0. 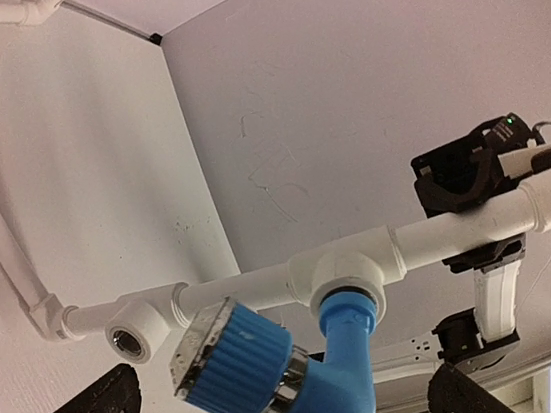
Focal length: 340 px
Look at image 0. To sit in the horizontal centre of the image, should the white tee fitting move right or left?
left

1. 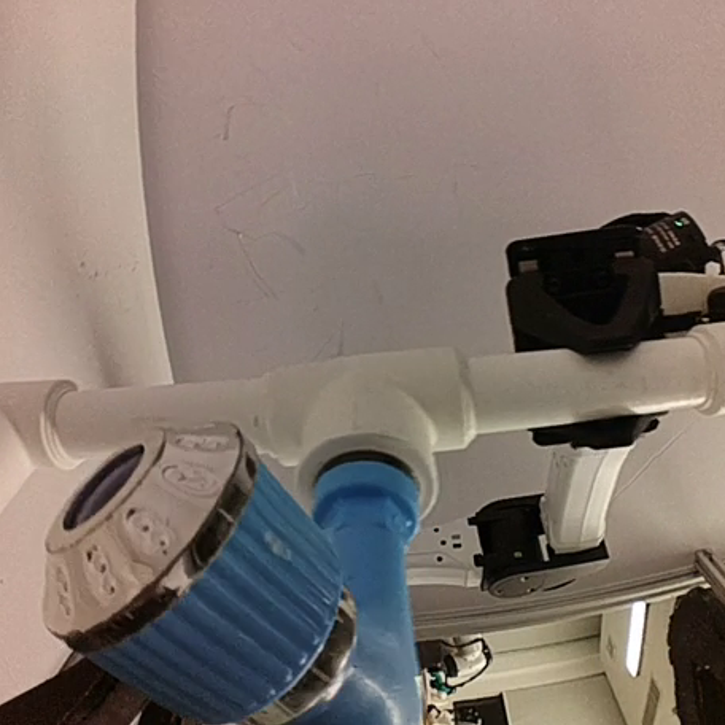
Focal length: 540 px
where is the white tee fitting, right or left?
left

